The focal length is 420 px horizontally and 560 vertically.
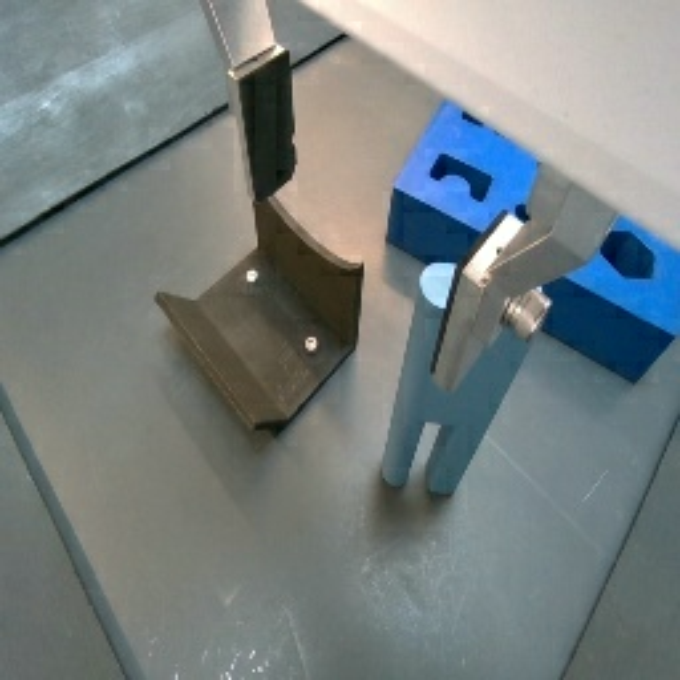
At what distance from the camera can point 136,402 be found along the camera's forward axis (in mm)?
317

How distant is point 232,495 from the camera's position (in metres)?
0.287

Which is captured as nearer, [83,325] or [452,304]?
[452,304]

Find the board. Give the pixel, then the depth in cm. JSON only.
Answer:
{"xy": [508, 181], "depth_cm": 36.2}

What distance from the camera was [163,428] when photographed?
30.8 centimetres

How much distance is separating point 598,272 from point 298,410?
0.244 metres

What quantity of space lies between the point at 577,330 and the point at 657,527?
11.8 cm

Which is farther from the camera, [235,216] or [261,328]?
[235,216]

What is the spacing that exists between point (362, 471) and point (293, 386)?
0.071 m

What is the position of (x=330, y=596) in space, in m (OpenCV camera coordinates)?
(-0.001, 0.121, 0.260)

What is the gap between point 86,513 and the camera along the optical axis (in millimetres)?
279

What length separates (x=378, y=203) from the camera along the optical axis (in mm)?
421

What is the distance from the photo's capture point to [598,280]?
0.313m

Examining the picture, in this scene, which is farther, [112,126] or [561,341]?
[112,126]

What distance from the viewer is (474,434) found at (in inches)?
9.20

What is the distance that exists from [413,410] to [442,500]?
0.089 m

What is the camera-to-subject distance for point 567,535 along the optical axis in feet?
0.912

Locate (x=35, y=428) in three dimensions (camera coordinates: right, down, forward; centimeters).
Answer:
(-22.1, 5.0, 30.5)

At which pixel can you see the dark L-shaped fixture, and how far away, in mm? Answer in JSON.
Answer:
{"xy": [269, 333], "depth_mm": 339}
